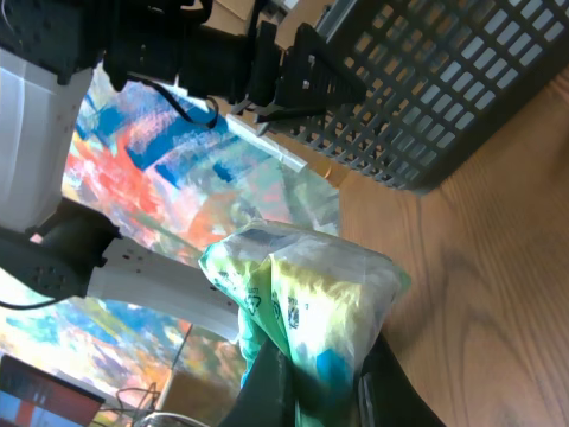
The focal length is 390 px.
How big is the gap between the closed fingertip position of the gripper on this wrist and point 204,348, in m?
1.51

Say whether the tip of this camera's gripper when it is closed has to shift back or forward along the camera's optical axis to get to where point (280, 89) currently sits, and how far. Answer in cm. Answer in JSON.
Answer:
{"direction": "forward", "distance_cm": 20.6}

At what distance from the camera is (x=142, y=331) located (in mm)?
1507

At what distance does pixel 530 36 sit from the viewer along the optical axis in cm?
43.6

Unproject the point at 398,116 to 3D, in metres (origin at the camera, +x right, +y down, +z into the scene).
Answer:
(0.156, -0.131, 0.510)

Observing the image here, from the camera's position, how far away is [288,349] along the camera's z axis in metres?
0.08

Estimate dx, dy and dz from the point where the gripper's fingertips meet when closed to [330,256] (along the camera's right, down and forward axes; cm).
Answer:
(0.3, -2.5, -0.9)

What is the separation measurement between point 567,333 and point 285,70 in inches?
12.45

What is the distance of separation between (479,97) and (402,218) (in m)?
0.23

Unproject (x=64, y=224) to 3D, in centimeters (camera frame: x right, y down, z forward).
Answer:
(-24.1, 1.2, 44.1)

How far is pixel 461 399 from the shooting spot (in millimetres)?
361

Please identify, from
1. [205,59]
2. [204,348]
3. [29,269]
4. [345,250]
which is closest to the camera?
[345,250]

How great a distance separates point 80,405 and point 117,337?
25.4cm

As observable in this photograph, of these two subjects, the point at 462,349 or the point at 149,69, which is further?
the point at 462,349

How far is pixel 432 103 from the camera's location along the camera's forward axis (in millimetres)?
495

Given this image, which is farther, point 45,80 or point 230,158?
point 230,158

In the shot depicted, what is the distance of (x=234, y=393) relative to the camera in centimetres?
160.2

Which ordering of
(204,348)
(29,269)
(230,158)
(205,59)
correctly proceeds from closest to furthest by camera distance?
1. (205,59)
2. (29,269)
3. (230,158)
4. (204,348)

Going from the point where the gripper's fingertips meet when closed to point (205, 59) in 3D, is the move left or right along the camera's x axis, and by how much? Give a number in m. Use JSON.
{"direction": "left", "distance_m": 0.070}

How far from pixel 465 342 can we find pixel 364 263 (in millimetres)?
376

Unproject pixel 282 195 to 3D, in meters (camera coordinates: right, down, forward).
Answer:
(-0.002, -0.050, 1.060)

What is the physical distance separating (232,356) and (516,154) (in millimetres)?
1306

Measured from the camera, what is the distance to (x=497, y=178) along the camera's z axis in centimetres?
47.3

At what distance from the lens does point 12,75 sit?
316 millimetres

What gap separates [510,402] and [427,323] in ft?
0.47

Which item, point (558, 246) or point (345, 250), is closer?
point (345, 250)

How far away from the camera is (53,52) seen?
0.30m
